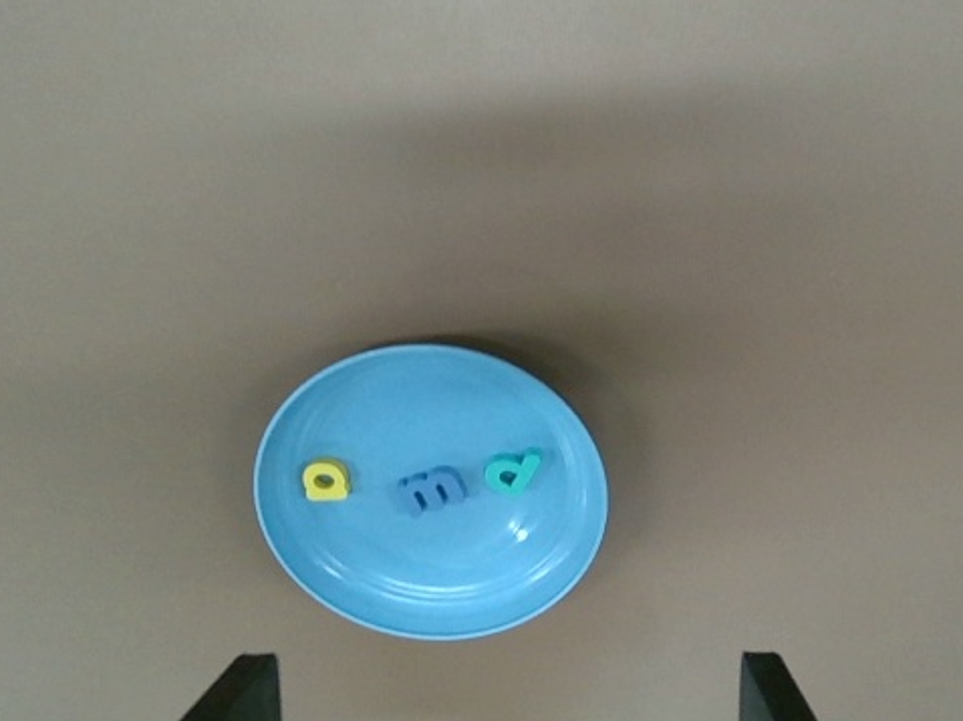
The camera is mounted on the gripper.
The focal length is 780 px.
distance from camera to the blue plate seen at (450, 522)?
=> It's about 469mm away.
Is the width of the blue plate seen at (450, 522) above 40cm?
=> no
